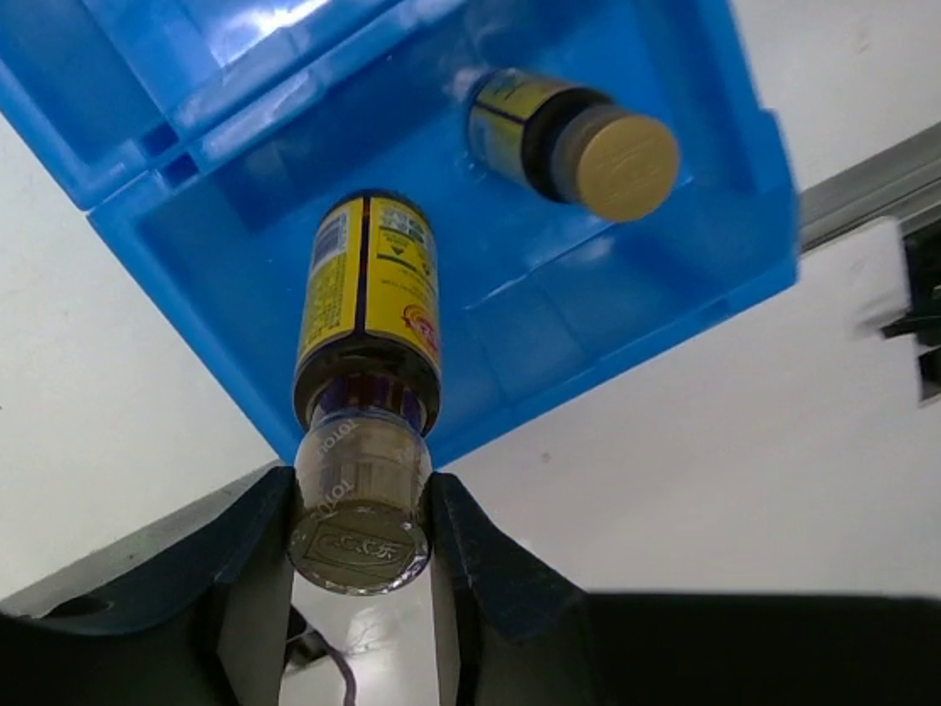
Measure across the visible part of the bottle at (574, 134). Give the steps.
True size ≈ 3.6 cm
Edge pixels: (552, 198), (592, 88)
Size in pixels = √((592 - 552)² + (198 - 88)²) = 117 px
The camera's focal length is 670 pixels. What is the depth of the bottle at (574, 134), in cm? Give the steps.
Distance from the camera = focal length × true size / size in pixels = 670 × 3.6 / 117 = 20.6 cm
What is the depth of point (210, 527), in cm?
10.6
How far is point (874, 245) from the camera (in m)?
0.35
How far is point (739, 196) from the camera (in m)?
0.29
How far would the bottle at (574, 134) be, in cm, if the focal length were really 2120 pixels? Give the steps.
Distance from the camera = focal length × true size / size in pixels = 2120 × 3.6 / 117 = 65.2 cm
